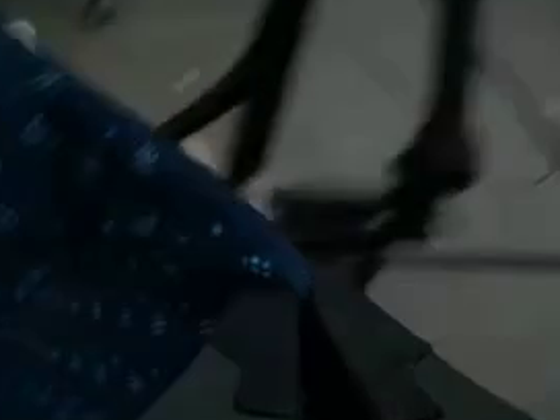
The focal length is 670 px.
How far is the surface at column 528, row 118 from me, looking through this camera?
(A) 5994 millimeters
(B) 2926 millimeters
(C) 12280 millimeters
(B)
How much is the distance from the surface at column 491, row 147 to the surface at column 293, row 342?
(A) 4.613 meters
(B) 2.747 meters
(B)
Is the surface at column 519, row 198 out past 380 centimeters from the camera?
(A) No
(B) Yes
(A)
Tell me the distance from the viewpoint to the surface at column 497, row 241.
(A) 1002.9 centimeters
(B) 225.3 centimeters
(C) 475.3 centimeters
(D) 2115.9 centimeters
(B)
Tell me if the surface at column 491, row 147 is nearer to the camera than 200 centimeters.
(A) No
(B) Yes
(A)
